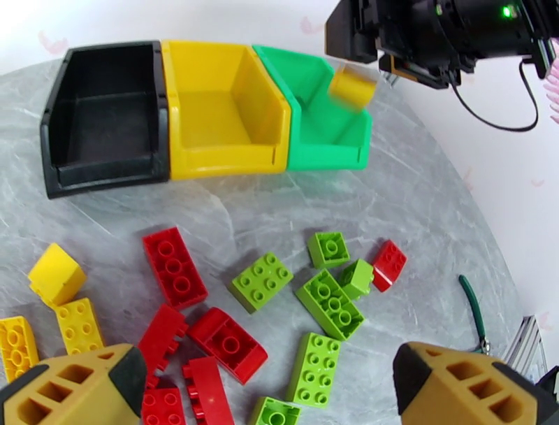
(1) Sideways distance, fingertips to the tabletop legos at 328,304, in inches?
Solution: Right 1.9 in.
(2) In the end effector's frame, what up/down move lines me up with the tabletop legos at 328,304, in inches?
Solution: Down 3.9 in.
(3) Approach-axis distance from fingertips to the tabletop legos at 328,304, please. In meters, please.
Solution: 0.130 m.
